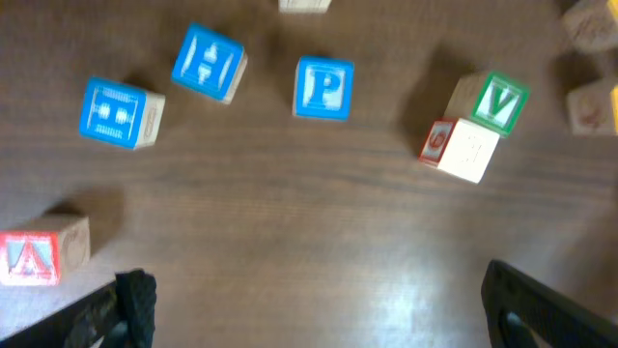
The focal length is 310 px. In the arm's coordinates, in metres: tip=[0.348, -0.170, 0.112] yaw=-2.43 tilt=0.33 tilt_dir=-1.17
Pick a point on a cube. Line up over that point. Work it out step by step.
Cube: at (210, 62)
Where the gripper would land: (289, 199)
Error right in the picture ≈ -0.043 m
Error up in the picture ≈ 0.082 m
Picture right, in the arm's axes = (cos(yaw), sin(yaw)) = (cos(-2.43), sin(-2.43)) = (-0.757, -0.653)
Picture up, in the arm's axes = (-sin(yaw), cos(yaw)) = (0.653, -0.757)
Move = error right · picture right + error up · picture up = -0.043 · (-0.757, -0.653) + 0.082 · (0.653, -0.757) = (0.086, -0.034) m
Target = tip + move = (0.348, -0.170) + (0.086, -0.034) = (0.434, -0.204) m
Length of the move = √(0.086² + (-0.034)²) = 0.092 m
Lined up before moving (within 0.02 m)? 0.092 ≥ 0.02, so no
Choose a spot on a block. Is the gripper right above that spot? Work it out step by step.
Block: at (45, 245)
Where the gripper would land: (289, 199)
Error right in the picture ≈ -0.136 m
Error up in the picture ≈ -0.019 m
Picture right, in the arm's axes = (cos(yaw), sin(yaw)) = (cos(-2.43), sin(-2.43)) = (-0.757, -0.653)
Picture up, in the arm's axes = (-sin(yaw), cos(yaw)) = (0.653, -0.757)
Move = error right · picture right + error up · picture up = -0.136 · (-0.757, -0.653) + (-0.019) · (0.653, -0.757) = (0.091, 0.103) m
Target = tip + move = (0.348, -0.170) + (0.091, 0.103) = (0.439, -0.067) m
Length of the move = √(0.091² + 0.103²) = 0.137 m
Lined up (within 0.02 m)? 0.137 ≥ 0.02, so no
